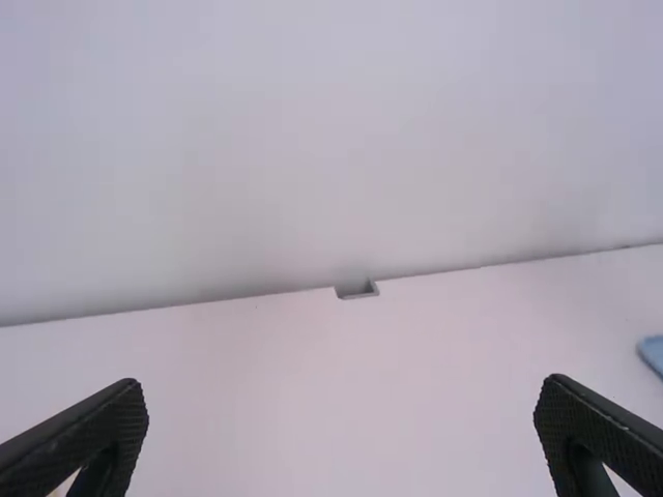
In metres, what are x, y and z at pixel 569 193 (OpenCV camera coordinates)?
(0.393, -0.102, 0.690)

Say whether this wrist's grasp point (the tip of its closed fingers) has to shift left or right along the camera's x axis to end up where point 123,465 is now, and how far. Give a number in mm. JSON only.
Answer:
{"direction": "left", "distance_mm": 47}

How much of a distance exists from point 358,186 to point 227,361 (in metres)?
0.29

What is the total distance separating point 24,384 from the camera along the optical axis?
17.54 inches

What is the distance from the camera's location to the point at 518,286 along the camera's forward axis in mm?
672

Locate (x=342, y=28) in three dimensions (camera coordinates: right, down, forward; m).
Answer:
(0.002, -0.240, 0.430)

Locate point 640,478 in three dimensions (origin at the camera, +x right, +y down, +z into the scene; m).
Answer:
(0.047, 0.036, 0.063)

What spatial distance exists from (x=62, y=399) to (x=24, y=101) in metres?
0.31

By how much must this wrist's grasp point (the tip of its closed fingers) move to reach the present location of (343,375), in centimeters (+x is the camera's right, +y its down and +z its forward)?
(0.3, 11.7, 40.5)

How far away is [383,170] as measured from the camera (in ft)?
1.82

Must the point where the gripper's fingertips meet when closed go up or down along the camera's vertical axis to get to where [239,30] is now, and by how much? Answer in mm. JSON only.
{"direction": "up", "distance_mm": 258}

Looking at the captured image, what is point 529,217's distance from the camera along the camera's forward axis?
0.70 m

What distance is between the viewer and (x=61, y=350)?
48.4 centimetres

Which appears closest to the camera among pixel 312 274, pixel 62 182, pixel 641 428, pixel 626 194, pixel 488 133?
pixel 641 428

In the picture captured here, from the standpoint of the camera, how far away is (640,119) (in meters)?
0.64

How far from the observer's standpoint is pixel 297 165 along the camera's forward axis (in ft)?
1.68

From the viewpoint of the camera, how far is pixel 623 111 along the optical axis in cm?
61.4

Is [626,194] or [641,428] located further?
[626,194]

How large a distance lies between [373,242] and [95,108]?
396 mm

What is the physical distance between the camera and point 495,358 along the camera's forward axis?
544 mm

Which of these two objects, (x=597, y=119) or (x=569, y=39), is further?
(x=597, y=119)

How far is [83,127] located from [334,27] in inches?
11.13

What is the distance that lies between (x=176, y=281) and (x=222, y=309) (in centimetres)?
7.6

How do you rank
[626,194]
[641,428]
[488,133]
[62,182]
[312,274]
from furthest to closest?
[626,194], [312,274], [488,133], [62,182], [641,428]

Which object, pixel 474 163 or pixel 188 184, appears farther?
pixel 474 163

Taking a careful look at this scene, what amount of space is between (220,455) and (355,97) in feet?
1.38

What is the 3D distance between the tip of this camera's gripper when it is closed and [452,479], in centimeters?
39.2
